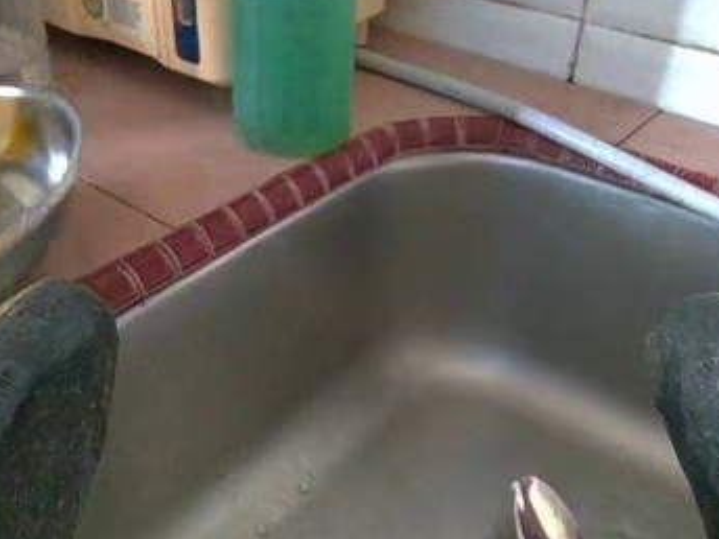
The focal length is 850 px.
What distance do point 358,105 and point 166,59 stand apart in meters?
0.105

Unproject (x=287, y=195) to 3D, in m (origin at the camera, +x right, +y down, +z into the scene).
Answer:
(-0.034, -0.034, 0.389)

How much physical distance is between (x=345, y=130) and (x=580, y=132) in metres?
0.118

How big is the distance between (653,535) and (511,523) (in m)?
0.072

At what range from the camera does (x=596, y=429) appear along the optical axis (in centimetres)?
46.3

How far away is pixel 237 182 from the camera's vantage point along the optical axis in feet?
1.264

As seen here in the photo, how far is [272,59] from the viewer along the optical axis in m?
0.380

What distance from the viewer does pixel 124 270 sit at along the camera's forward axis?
0.325m

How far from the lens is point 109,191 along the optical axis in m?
0.372

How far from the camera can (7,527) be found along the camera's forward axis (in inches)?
2.64

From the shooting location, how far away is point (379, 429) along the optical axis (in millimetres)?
472

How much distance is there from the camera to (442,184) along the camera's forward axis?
1.465 ft

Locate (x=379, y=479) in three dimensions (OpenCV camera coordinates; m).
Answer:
(0.010, 0.112, 0.448)

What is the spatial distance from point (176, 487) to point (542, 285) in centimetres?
21.8

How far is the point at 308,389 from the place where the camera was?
1.474 ft

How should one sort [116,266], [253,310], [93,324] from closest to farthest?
[93,324], [116,266], [253,310]

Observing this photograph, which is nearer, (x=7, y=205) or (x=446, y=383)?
(x=7, y=205)

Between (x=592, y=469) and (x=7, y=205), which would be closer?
(x=7, y=205)

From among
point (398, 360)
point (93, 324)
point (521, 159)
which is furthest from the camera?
point (398, 360)

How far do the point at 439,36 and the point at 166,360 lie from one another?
11.72 inches

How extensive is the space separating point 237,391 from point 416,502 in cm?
11.5

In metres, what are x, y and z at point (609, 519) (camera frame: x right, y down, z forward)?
(0.126, 0.126, 0.431)

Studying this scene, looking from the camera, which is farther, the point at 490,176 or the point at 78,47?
the point at 78,47
